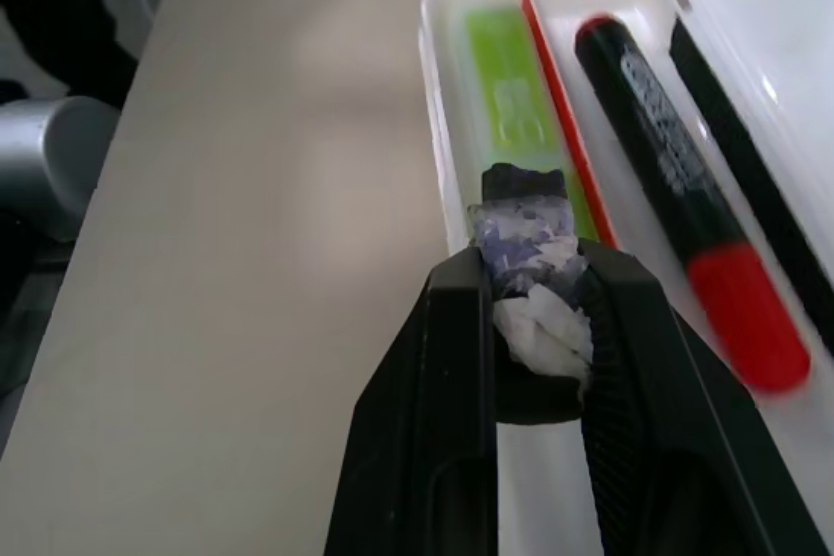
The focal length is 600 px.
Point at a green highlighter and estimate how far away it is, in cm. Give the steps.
Pixel: (515, 121)
Edges: (477, 144), (556, 117)
Size in pixels = √((556 - 477)² + (144 - 117)²) = 83 px
True size ≈ 2.4 cm
Depth = focal length × true size / size in pixels = 600 × 2.4 / 83 = 17.3 cm
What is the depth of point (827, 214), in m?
0.156
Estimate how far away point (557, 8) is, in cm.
21.6
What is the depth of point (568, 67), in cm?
20.2
